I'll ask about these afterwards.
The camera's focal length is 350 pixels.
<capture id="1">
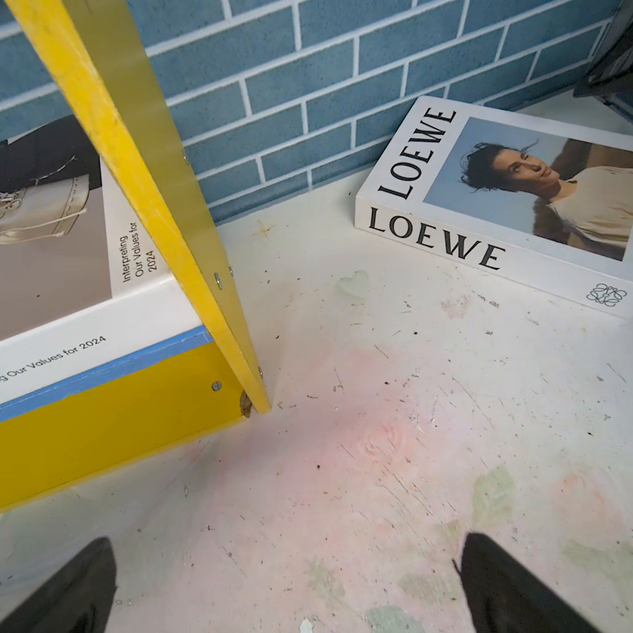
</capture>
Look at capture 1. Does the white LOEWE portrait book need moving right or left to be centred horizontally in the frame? Left.
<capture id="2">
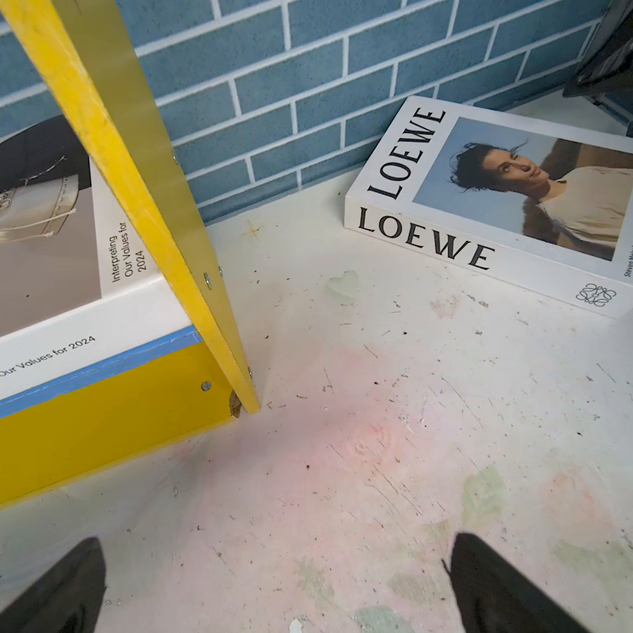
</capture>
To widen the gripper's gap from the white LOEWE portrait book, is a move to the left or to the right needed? Left.
